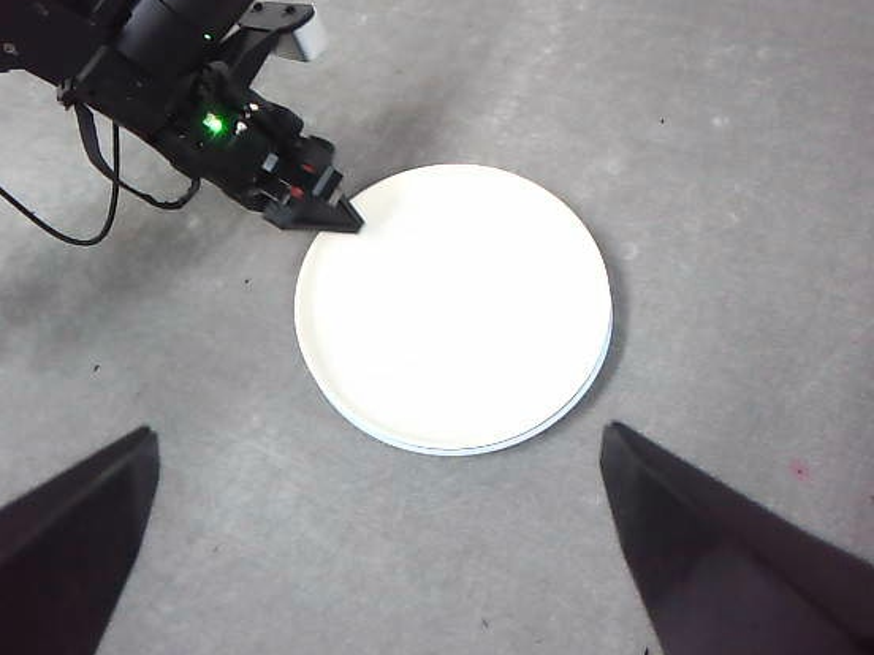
(1) Is the breadth of the white plate at (453, 321) smaller than 0.5 m? Answer yes or no.
Solution: Yes.
(2) How far does the camera sit from the white plate at (453, 321), in meters? No need to be exact.
Solution: ~0.48 m.
